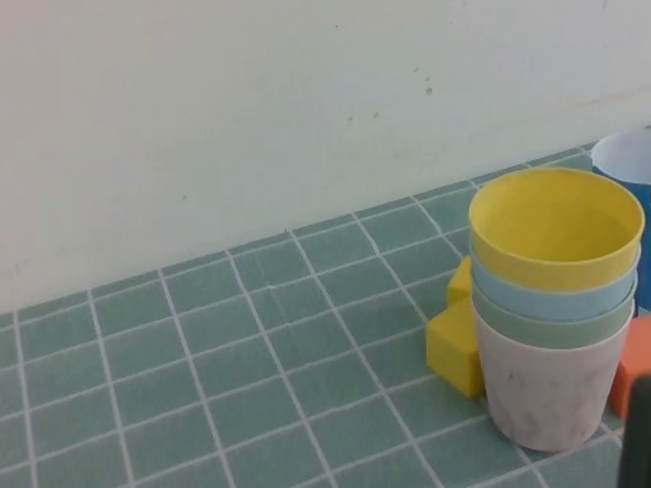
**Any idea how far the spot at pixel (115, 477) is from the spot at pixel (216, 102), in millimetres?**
That's roughly 251 millimetres.

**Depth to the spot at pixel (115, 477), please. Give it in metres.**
The depth is 0.491 metres.

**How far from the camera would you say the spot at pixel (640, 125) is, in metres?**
I'd estimate 0.744 metres.

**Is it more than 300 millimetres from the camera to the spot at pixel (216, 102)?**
Yes

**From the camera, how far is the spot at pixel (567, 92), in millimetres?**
It's about 697 millimetres away.

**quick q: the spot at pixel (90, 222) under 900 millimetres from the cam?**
Yes

